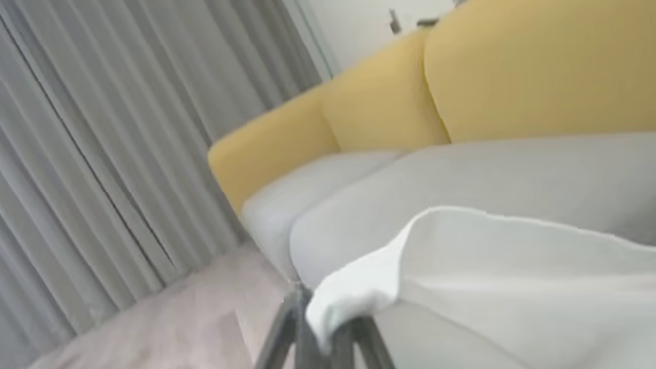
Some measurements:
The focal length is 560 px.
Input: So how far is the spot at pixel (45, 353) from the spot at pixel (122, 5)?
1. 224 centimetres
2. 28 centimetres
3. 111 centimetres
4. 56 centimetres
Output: 1
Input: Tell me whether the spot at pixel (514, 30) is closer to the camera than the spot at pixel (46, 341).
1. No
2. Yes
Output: 2
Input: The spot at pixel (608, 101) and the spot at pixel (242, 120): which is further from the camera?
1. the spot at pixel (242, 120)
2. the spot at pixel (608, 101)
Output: 1
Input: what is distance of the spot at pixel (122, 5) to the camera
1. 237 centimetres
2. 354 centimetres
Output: 2
